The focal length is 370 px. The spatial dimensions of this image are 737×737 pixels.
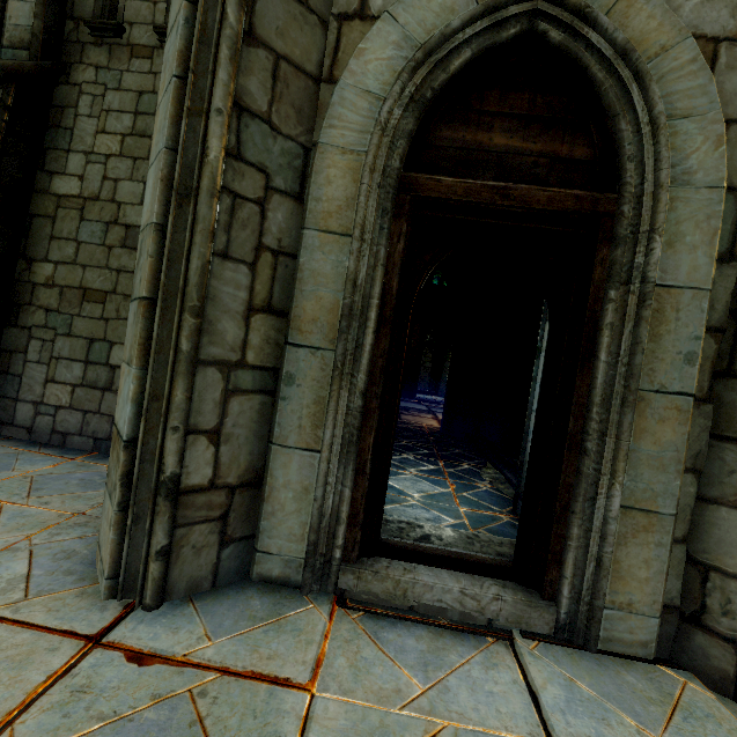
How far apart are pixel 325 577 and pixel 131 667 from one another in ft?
3.62

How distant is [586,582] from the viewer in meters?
2.29

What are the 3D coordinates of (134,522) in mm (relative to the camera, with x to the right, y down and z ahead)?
(-1333, 878, 2114)

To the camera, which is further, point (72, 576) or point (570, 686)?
point (72, 576)

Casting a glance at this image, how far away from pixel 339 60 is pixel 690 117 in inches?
86.7

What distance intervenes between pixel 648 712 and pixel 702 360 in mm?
1941

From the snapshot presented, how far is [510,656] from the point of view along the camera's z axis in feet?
7.14

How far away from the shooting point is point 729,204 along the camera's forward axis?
2.24 metres

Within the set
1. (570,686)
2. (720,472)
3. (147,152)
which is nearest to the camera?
(570,686)

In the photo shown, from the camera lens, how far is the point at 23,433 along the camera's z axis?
4.60 metres

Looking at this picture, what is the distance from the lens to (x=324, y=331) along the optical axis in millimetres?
2418

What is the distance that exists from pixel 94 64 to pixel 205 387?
560 centimetres

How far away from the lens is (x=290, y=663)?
1865mm

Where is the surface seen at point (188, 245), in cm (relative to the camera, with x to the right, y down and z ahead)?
(-100, -68, 206)

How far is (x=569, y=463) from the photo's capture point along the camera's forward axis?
7.74 ft

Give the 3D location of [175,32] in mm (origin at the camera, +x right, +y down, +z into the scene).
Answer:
(-1112, -1929, 2128)

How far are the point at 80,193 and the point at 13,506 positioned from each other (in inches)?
154

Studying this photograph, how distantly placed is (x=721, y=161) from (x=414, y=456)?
5.43 metres

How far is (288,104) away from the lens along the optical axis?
2.31 meters

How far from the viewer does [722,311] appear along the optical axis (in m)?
2.25

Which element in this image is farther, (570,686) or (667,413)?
(667,413)

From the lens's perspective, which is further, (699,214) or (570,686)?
(699,214)

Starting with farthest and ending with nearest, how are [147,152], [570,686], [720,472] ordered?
1. [147,152]
2. [720,472]
3. [570,686]
